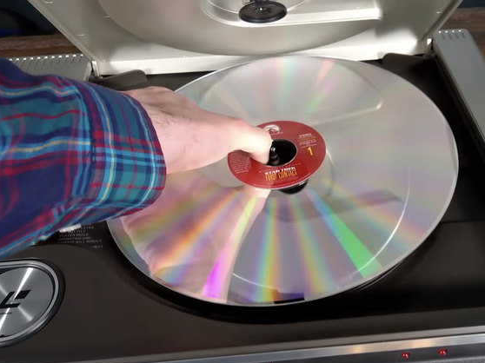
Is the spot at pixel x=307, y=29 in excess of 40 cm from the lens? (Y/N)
Y
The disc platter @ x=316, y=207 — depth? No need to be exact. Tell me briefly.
Roughly 58 cm from the viewpoint.
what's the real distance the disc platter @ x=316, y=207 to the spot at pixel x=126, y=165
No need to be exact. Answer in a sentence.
The distance is about 18 cm.
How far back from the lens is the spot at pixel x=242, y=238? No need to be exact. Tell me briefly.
56 cm.
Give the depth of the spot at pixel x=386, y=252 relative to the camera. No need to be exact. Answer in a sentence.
It's 54 cm away.
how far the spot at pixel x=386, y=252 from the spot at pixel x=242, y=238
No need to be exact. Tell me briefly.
About 12 cm.
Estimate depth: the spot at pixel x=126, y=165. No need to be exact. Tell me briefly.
Depth: 47 cm.
